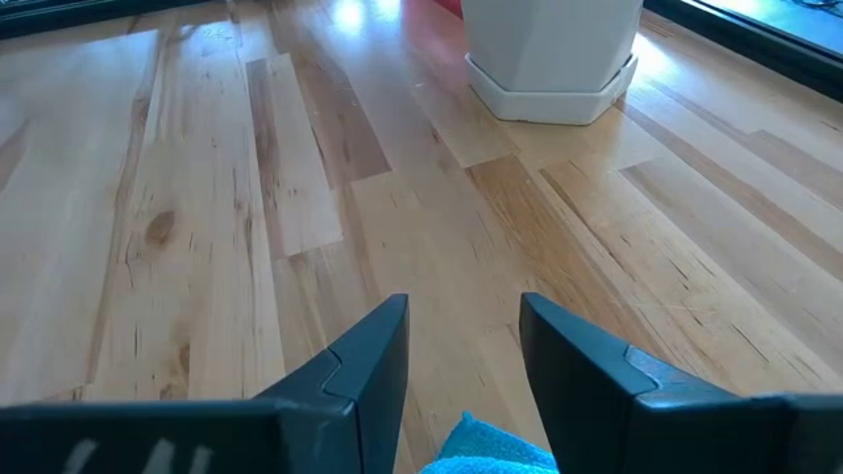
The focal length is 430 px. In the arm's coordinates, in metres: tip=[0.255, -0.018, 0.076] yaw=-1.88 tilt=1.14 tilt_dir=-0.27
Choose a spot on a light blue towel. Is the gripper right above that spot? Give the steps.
Light blue towel: at (486, 452)
Spot straight below the gripper: (475, 421)
Offset right in the picture ~ 0.002 m
Offset up in the picture ~ -0.011 m
Picture right, in the arm's axes = (cos(yaw), sin(yaw)) = (cos(-1.88), sin(-1.88)) = (-0.304, -0.953)
Picture up, in the arm's axes = (-sin(yaw), cos(yaw)) = (0.953, -0.304)
Move = offset right * picture right + offset up * picture up = 0.002 * (-0.304, -0.953) + (-0.011) * (0.953, -0.304) = (-0.011, 0.001) m
Goal = tip + move = (0.255, -0.018) + (-0.011, 0.001) = (0.244, -0.017) m
Distance to move = sqrt((-0.011)**2 + 0.001**2) = 0.011 m
Lined up (within 0.02 m)? 0.011 < 0.02, so yes
